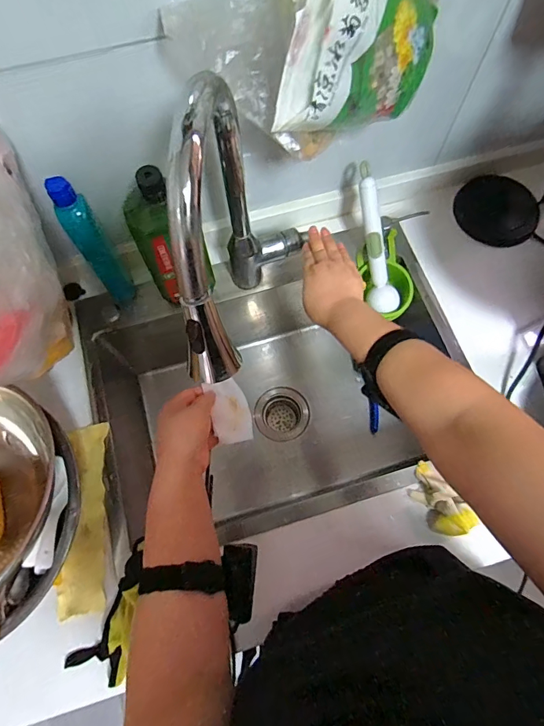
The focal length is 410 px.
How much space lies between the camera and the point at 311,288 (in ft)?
1.738

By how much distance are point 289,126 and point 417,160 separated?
0.403m

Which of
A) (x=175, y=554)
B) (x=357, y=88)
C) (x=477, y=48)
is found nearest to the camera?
(x=175, y=554)

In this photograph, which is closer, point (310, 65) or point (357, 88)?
point (310, 65)

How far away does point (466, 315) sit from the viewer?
688mm

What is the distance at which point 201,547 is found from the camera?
1.282 ft

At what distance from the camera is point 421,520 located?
1.905 feet

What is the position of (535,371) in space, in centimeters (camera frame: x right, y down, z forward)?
(41.9, 1.4, 65.0)

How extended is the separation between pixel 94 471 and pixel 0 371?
0.898 feet

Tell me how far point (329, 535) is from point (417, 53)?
59.9 cm

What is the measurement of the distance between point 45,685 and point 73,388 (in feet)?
1.476

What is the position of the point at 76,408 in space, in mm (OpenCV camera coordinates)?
(-308, 72, 646)

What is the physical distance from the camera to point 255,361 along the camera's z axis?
3.358 feet

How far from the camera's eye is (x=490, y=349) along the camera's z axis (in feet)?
2.213

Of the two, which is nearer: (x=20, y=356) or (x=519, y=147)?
(x=20, y=356)

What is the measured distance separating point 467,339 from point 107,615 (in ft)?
2.211

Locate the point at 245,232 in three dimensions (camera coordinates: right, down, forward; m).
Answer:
(-0.038, -0.189, 0.593)

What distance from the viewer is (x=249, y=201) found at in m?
0.750

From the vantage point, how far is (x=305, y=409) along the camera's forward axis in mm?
852

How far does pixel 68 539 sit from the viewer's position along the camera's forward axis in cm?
50.0

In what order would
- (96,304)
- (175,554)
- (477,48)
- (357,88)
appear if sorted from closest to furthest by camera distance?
(175,554) < (357,88) < (477,48) < (96,304)

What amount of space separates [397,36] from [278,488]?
0.862 metres
